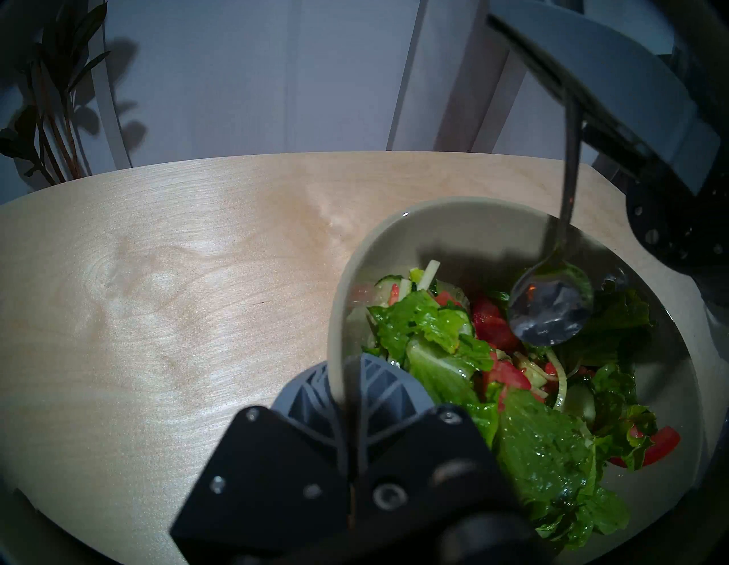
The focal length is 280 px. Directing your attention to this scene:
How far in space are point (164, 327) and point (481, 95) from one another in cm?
205.7

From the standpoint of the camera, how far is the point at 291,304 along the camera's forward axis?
0.215m

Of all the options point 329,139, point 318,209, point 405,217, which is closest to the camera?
point 405,217

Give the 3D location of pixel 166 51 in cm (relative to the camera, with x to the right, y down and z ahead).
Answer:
(-79.6, -95.0, 90.3)

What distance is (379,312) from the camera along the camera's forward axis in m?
0.148

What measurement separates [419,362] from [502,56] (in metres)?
2.062

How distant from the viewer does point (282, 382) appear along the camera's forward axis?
175mm

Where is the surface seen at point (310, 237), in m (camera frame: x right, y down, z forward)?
(-0.046, -0.042, 0.266)

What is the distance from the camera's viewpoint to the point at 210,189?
11.40 inches

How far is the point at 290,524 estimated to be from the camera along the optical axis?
50mm

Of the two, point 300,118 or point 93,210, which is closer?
point 93,210

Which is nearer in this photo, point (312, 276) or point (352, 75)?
point (312, 276)

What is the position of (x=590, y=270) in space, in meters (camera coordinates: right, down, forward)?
(0.149, -0.006, 0.159)

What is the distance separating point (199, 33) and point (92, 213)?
121.6 cm

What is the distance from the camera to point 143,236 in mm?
233

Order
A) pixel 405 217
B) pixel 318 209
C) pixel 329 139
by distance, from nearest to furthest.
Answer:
pixel 405 217 → pixel 318 209 → pixel 329 139

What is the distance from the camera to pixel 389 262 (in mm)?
151

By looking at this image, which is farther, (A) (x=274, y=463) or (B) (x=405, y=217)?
(B) (x=405, y=217)

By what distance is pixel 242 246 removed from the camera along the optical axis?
24.5 centimetres

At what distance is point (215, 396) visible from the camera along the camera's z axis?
162mm

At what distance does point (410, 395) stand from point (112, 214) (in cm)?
32.7

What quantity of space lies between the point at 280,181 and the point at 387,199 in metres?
0.129
